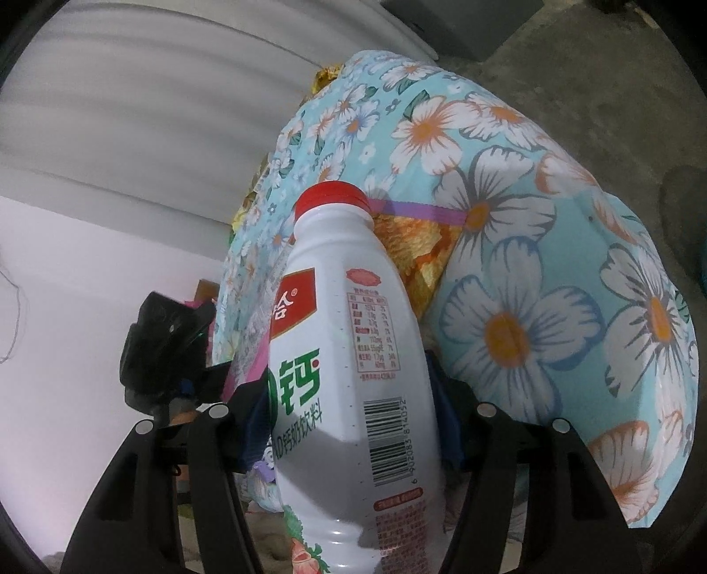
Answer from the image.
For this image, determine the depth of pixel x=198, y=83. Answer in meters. 0.702 m
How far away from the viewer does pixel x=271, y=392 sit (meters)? 0.086 m
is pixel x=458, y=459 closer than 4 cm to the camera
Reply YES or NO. NO
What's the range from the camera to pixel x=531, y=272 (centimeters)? 8.2 cm
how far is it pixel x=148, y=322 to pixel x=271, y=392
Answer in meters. 0.140 m
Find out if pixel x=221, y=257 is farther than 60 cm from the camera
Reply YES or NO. YES
